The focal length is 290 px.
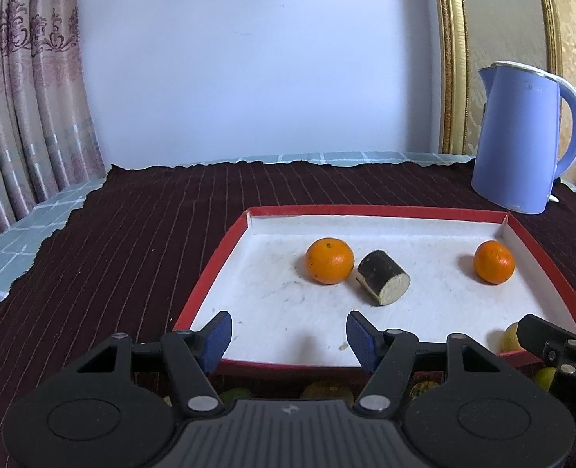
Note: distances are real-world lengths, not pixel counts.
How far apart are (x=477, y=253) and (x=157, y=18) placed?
1063 mm

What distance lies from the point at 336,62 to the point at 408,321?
0.761 m

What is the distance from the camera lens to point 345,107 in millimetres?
793

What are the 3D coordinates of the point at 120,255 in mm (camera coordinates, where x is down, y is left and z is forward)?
(26, 212, 328)

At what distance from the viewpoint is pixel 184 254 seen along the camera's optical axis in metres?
0.319

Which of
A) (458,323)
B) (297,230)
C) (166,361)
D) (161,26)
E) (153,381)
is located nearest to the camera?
(166,361)

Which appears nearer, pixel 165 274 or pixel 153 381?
pixel 153 381

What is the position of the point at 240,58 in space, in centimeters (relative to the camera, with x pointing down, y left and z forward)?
(-52.8, 14.3, 76.1)

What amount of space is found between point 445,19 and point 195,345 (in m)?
0.827

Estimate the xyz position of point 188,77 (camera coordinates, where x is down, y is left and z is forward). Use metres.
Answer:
(-0.504, 0.316, 0.808)

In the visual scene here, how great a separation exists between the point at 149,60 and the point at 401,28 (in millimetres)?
798

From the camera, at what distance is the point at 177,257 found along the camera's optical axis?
1.037 ft

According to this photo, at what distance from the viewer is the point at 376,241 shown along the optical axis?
0.310 meters

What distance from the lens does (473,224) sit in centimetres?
29.5

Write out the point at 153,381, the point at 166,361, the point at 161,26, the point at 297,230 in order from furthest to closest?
the point at 161,26
the point at 297,230
the point at 153,381
the point at 166,361

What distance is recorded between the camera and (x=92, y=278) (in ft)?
0.951

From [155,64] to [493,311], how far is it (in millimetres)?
1068

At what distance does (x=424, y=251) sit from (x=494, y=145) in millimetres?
253

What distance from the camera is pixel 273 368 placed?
15.5 cm

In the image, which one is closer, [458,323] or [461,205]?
[458,323]

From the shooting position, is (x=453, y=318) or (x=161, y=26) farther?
(x=161, y=26)

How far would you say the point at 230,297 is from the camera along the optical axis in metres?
0.251

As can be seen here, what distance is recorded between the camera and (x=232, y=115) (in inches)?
33.86
